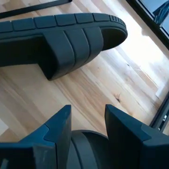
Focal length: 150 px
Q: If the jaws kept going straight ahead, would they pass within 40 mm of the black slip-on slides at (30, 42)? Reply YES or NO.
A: NO
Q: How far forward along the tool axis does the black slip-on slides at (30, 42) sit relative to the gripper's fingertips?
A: About 98 mm, forward only.
